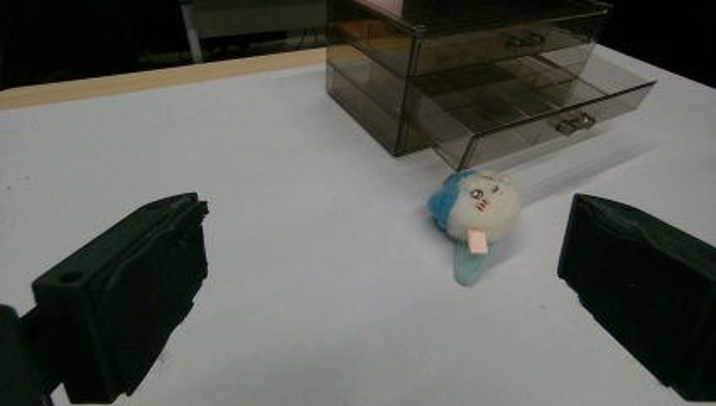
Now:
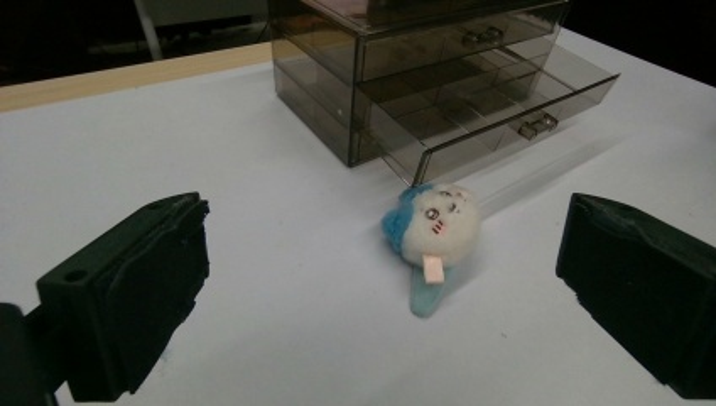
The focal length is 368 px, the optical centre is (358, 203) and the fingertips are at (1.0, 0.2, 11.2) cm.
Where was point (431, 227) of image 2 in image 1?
[475, 205]
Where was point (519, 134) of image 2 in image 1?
[557, 131]
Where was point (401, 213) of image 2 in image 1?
[447, 193]
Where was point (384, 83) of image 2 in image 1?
[431, 81]
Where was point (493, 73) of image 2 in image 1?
[532, 78]
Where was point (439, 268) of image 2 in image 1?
[483, 241]
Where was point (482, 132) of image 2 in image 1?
[524, 124]
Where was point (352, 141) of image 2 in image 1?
[400, 131]
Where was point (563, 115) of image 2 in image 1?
[599, 116]
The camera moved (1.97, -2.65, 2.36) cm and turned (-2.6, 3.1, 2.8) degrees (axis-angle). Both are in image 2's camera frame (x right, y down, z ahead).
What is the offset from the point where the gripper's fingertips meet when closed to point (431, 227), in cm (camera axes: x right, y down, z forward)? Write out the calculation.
Same point in image 1: (475, 205)
Lens distortion: small
With the camera's turn undone = (475, 205) rotated by (2.6, -3.1, -2.8) degrees = (453, 183)
Parallax in y = 183 − 227 = -44 px
Pixels from centre = 183 − 203 = -20 px
Depth = (focal length × move down − pixels from centre × move ahead) / parallax = (368 × (-2.65) − (-20) × 2.36) / (-44) = (-975.2 − (-47.2)) / (-44) = -928 / (-44) = 21.1 cm
Right of the camera = (x − centre x) × depth / focal length = (431 − 358) × 21.1 / 368 = 4.2 cm
Down from the camera = (y − centre y) × depth / focal length = (227 − 203) × 21.1 / 368 = 1.4 cm
From the fingertips = (right, down, depth) − fingertips = (4.2, 1.4, 21.1) − (1.0, 0.2, 11.2) = (3.2, 1.2, 9.9) cm
Between the fingers? no
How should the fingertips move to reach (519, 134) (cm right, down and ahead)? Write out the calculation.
Same point in image 1: (557, 131)
Lens distortion: small
With the camera's turn undone = (557, 131) rotated by (2.6, -3.1, -2.8) degrees = (530, 107)
Parallax in y = 107 − 134 = -27 px
Pixels from centre = 107 − 203 = -96 px
Depth = (focal length × move down − pixels from centre × move ahead) / parallax = (368 × (-2.65) − (-96) × 2.36) / (-27) = (-975.2 − (-226.56)) / (-27) = -748.64 / (-27) = 27.7 cm
Right of the camera = (x − centre x) × depth / focal length = (519 − 358) × 27.7 / 368 = 12.1 cm
Down from the camera = (y − centre y) × depth / focal length = (134 − 203) × 27.7 / 368 = -5.2 cm
From the fingertips = (right, down, depth) − fingertips = (12.1, -5.2, 27.7) − (1.0, 0.2, 11.2) = (11.1, -5.4, 16.5) cm
Between the fingers? no
